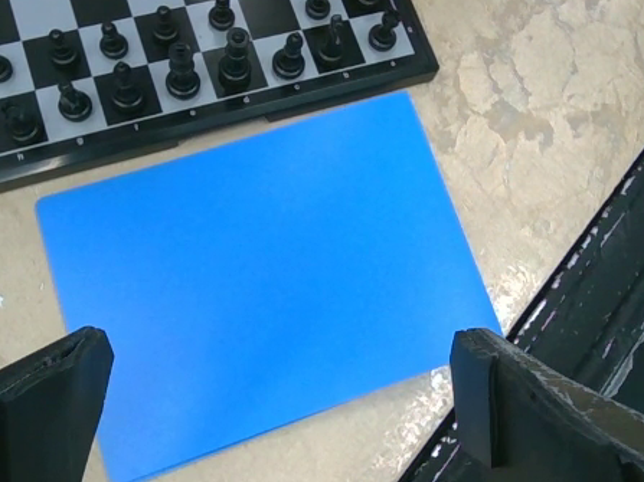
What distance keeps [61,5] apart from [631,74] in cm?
37.6

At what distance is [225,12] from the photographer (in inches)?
14.34

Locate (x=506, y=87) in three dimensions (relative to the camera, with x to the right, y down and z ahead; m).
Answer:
(0.123, -0.102, 0.411)

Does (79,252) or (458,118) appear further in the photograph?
(458,118)

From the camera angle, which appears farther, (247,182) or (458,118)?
(458,118)

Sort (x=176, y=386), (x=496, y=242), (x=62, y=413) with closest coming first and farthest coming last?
1. (x=62, y=413)
2. (x=176, y=386)
3. (x=496, y=242)

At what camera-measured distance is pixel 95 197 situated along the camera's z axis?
341mm

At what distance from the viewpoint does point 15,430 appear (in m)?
0.099

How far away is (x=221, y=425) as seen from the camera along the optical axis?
32.3cm

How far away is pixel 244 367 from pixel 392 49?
8.33 inches

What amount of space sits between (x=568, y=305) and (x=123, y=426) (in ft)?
0.870

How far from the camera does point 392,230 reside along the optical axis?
0.357 m

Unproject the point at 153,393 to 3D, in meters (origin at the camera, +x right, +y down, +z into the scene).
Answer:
(-0.088, 0.079, 0.322)

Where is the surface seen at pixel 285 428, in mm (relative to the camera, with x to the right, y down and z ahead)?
(-19, 101, 334)

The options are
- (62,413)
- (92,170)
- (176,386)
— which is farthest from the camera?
(92,170)

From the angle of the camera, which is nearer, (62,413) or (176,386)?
(62,413)

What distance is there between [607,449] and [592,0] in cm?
44.3

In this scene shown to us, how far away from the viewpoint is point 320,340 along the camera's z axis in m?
0.339

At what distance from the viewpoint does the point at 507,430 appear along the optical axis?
0.116 meters

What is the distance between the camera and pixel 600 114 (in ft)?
1.375

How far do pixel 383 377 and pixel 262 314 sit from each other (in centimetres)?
7.5

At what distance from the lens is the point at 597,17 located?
0.439 metres

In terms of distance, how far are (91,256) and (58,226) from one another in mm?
25
